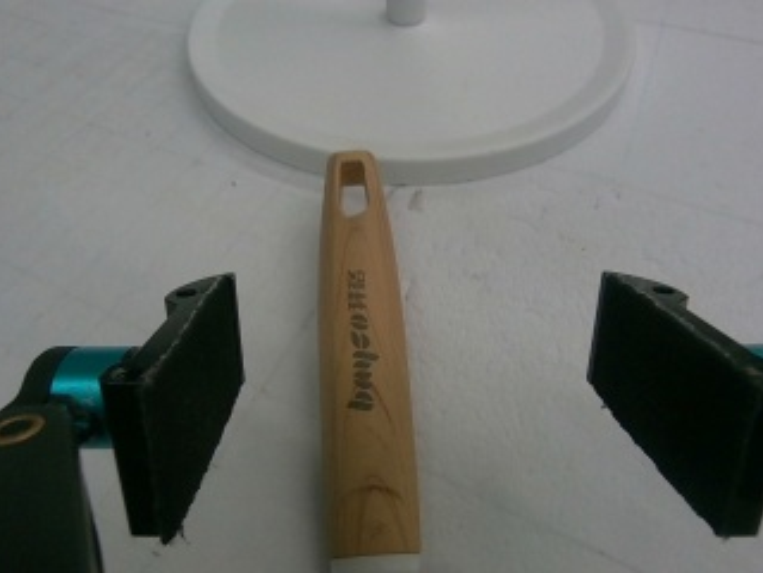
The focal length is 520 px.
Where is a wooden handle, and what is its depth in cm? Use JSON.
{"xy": [370, 478], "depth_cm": 11.6}
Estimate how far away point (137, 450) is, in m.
0.065
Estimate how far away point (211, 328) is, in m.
0.086
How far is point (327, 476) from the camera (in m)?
0.120
